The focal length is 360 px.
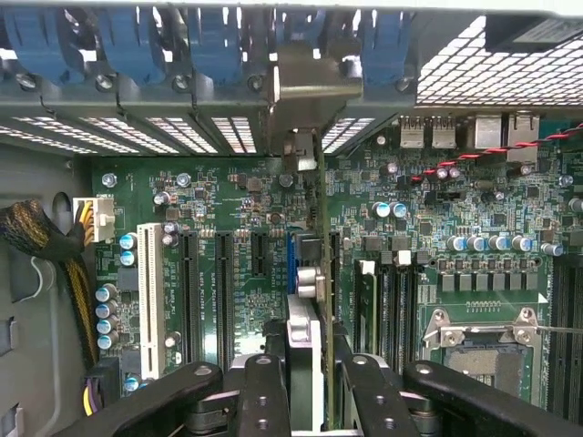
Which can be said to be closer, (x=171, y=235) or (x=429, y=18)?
(x=429, y=18)

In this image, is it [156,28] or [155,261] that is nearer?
[156,28]

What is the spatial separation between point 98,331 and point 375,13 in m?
0.210

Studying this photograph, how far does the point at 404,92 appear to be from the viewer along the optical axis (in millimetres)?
100

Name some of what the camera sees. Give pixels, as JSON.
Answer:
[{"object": "gpu", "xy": [305, 340]}]

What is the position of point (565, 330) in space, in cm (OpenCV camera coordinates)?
(15.5, 6.1, 20.0)

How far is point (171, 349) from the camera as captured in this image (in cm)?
20.7

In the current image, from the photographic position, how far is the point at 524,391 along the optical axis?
223 mm

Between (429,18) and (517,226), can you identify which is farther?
(517,226)

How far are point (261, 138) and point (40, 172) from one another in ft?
0.355

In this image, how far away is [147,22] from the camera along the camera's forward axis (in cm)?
8.2

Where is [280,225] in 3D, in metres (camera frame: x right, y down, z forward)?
(-0.006, 0.001, 0.210)

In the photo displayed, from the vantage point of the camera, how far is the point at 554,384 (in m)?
0.224

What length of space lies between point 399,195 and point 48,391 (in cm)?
21.2

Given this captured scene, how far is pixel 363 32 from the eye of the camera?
0.283 ft

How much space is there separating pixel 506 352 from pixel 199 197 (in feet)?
0.685

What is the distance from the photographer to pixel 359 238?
0.212m

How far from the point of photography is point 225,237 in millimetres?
202
